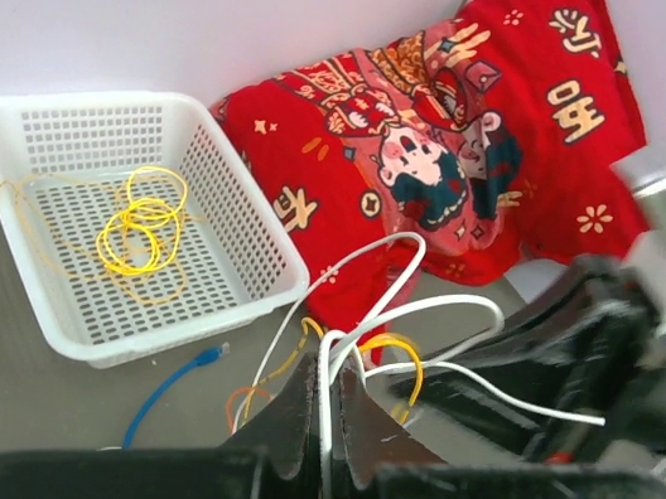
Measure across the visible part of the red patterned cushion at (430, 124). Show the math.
True span ≈ 40.0 cm
Opposite edges: (403, 39), (480, 283)
Span in the image = sqrt((480 - 403)^2 + (283 - 39)^2) = 256 px
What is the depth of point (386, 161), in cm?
63.6
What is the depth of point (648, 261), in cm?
21.5
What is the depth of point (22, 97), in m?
0.548
